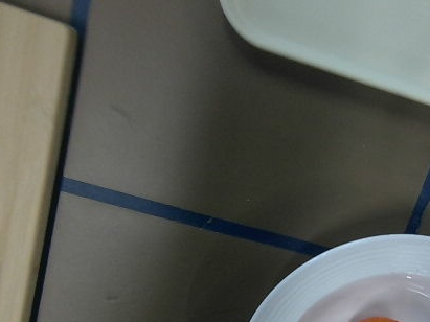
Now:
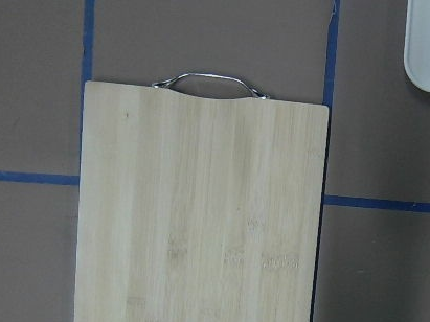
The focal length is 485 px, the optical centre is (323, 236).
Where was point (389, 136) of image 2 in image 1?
[184, 104]
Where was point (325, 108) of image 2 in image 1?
[66, 28]
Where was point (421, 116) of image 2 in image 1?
[241, 83]
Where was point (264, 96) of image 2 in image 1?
out of view
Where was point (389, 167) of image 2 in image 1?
[177, 155]
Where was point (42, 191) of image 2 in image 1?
out of view
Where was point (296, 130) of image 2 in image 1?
[8, 59]
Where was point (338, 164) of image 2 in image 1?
[90, 132]
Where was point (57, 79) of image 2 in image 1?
out of view
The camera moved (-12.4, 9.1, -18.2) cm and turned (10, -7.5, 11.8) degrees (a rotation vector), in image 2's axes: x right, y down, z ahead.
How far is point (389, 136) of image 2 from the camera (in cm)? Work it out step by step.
Match in image 1: (184, 104)
Lens distortion: small
With the camera's turn undone = (184, 104) rotated by (-10, 7.5, -11.8) degrees = (239, 217)
Shift in x = 239 - 389 = -150 px
Pixels from centre = 239 - 323 = -84 px
Depth = (focal length × move right - pixels from centre × move ahead) / shift = (485 × (-12.4) - (-84) × (-18.2)) / (-150) = (-6014 - 1528.8) / (-150) = -7542.8 / (-150) = 50.3 cm
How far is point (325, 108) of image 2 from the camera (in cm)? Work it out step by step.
Match in image 1: (66, 28)
Lens distortion: small
With the camera's turn undone = (66, 28) rotated by (-10, 7.5, -11.8) degrees = (127, 175)
Shift in x = 127 - 325 = -198 px
Pixels from centre = 127 - 323 = -196 px
Depth = (focal length × move right - pixels from centre × move ahead) / shift = (485 × (-12.4) - (-196) × (-18.2)) / (-198) = (-6014 - 3567.2) / (-198) = -9581.2 / (-198) = 48.4 cm
